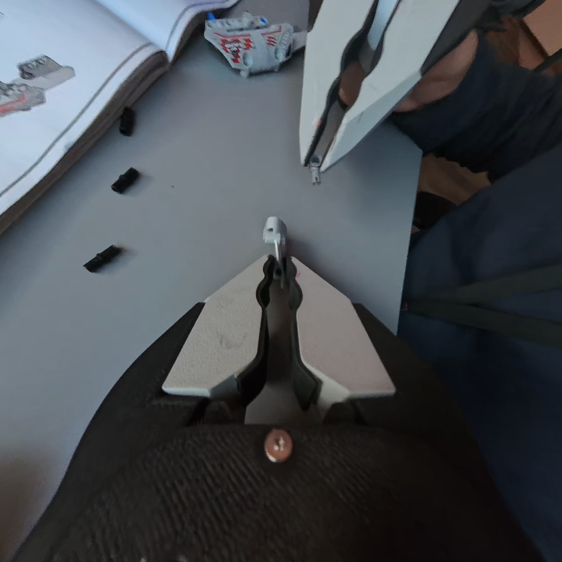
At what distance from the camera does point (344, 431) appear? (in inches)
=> 2.0 inches.
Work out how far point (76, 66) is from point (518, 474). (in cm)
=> 31.8 centimetres.
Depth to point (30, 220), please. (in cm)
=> 10.8 centimetres.
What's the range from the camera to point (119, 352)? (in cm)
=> 11.1 centimetres.
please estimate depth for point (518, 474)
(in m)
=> 0.130 metres.
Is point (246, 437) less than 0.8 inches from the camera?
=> No.
